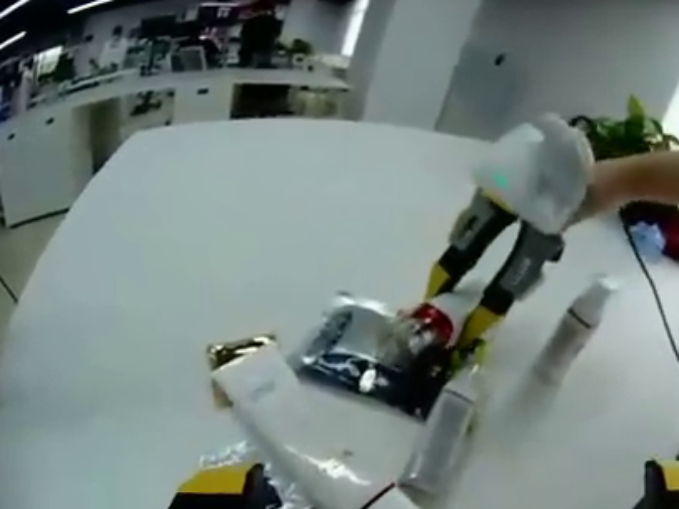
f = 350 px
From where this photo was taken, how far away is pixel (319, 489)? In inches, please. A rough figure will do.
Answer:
It's roughly 7 inches from the lens.
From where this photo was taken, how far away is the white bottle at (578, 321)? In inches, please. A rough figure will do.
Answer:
It's roughly 10 inches from the lens.
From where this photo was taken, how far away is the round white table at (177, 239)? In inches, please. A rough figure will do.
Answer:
It's roughly 17 inches from the lens.
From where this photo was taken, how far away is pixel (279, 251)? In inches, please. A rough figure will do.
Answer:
It's roughly 17 inches from the lens.
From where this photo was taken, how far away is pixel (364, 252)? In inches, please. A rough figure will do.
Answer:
It's roughly 17 inches from the lens.
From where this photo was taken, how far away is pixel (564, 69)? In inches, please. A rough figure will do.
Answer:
It's roughly 82 inches from the lens.
